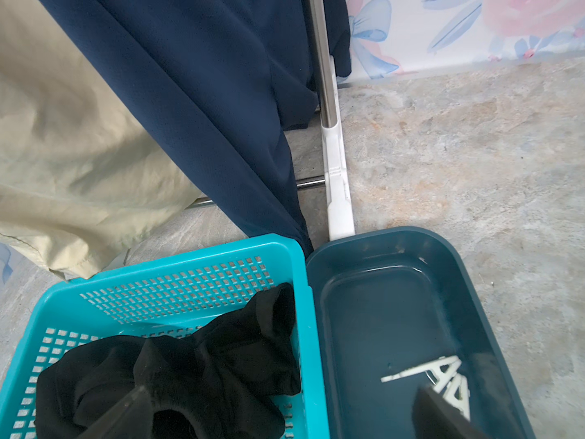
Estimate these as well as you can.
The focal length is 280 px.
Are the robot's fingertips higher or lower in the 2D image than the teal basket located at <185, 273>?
Lower.
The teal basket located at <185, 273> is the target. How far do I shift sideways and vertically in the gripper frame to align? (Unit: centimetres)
12.6cm to the left; 8.6cm down.
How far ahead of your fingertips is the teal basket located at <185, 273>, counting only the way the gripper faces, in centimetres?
Approx. 21.8cm.
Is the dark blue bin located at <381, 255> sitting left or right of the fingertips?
Right.
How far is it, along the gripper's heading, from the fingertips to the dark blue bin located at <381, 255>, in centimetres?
Approx. 23.5cm.
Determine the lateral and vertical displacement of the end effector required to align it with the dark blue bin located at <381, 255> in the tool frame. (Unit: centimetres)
11.0cm to the right; 7.2cm down.
